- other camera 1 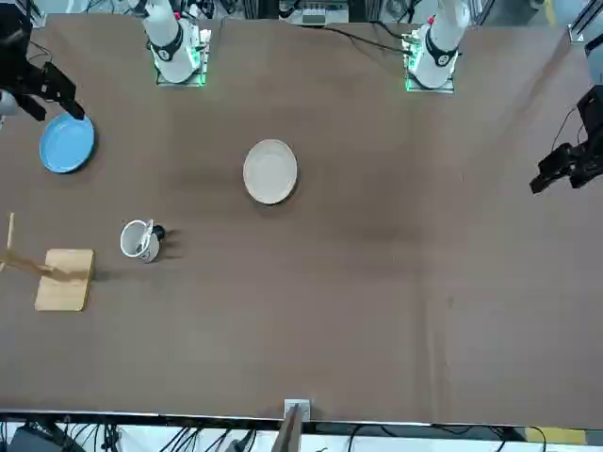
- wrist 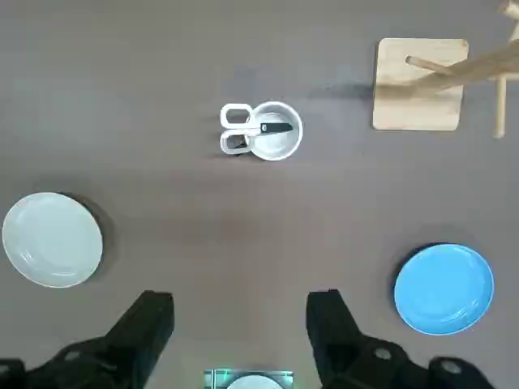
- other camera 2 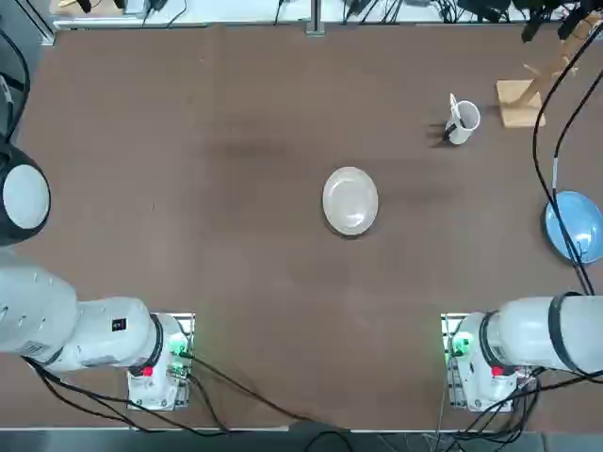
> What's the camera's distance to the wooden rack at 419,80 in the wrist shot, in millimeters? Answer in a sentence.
The estimated depth of the wooden rack at 419,80 in the wrist shot from the camera is 561 millimetres.
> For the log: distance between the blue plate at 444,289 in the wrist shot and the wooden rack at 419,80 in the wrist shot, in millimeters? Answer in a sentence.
The distance from the blue plate at 444,289 in the wrist shot to the wooden rack at 419,80 in the wrist shot is 419 millimetres.
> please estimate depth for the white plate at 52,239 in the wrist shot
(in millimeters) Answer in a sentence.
The white plate at 52,239 in the wrist shot sits 642 millimetres from the camera.
